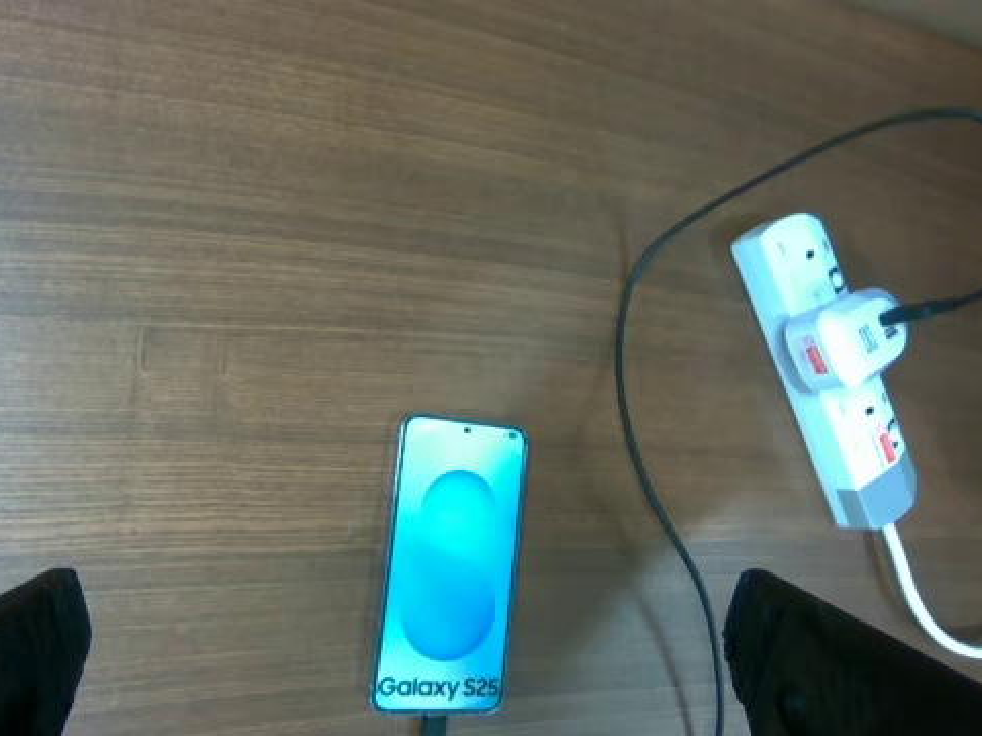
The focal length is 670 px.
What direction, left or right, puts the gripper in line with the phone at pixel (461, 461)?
right
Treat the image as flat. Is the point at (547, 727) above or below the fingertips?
below
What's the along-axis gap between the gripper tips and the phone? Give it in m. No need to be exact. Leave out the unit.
0.22
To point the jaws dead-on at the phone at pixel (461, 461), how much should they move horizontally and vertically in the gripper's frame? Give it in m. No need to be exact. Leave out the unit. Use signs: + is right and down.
(0.02, 0.12)
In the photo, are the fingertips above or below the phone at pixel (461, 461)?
below
